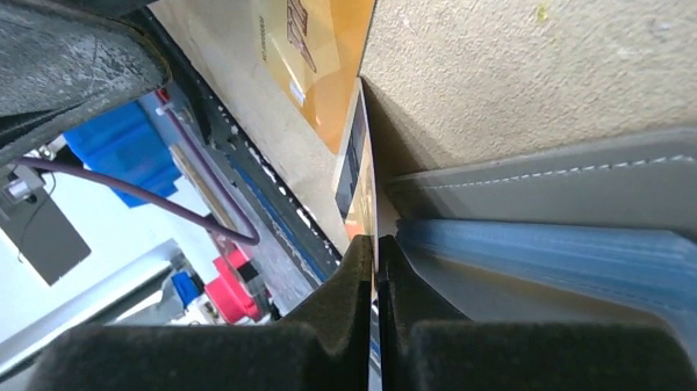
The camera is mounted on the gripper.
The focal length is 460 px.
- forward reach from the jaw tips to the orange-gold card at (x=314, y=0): 3 cm.
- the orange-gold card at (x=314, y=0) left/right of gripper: Left.
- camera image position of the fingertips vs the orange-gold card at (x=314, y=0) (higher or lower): Lower.
